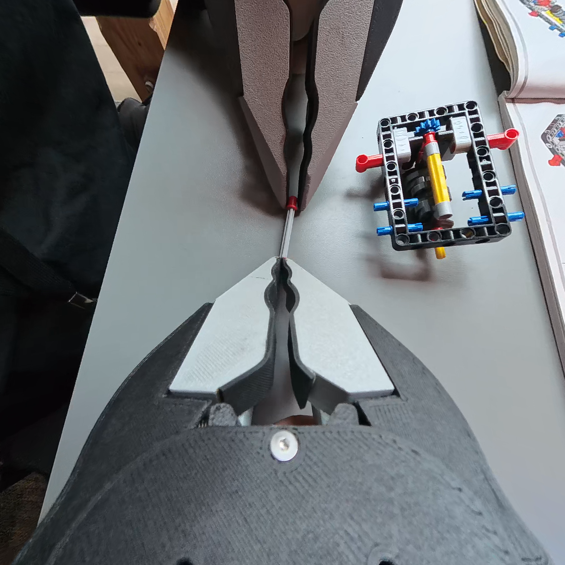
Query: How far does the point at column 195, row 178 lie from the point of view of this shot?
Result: 17.0 cm, roughly.
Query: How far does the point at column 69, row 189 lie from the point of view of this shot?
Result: 16.7 cm, roughly.
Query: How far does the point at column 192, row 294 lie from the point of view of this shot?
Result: 15.0 cm, roughly.
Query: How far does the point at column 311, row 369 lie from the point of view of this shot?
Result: 7.0 cm, roughly.
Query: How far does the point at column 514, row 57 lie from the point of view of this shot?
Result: 17.3 cm, roughly.
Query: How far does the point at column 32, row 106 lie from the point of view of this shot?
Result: 14.7 cm, roughly.
